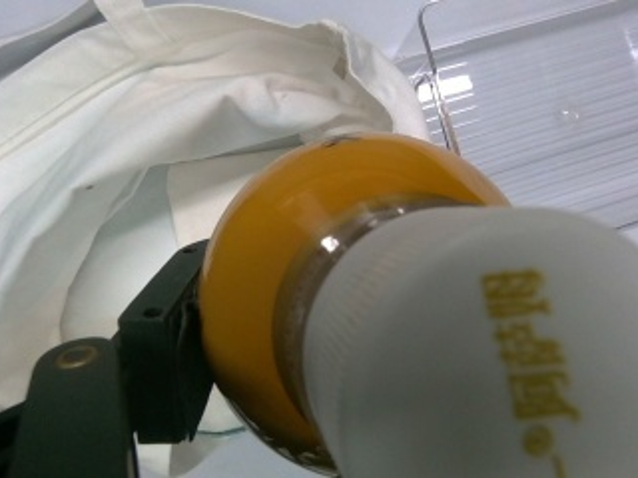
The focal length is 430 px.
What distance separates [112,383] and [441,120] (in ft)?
0.982

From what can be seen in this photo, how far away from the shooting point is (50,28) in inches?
11.09

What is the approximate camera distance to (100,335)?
0.299 meters

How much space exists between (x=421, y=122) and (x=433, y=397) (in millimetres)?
210

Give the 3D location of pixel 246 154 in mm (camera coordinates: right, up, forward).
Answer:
(-50, 59, 300)

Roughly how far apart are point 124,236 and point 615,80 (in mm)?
382

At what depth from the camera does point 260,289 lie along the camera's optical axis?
0.084 meters

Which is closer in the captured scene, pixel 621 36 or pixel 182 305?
pixel 182 305

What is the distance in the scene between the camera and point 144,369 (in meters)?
0.082

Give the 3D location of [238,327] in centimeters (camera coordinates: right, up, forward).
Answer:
(-1.6, -1.8, 8.6)

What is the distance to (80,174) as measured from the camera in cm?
20.5

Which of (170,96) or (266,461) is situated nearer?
(170,96)

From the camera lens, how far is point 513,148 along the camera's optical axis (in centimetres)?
32.5

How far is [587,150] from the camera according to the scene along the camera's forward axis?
0.330 meters

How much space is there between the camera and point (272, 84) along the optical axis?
227mm

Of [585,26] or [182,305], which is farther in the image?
[585,26]

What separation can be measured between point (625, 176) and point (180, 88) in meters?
0.330

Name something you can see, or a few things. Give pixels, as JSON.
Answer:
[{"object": "orange bottle", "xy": [294, 299]}]
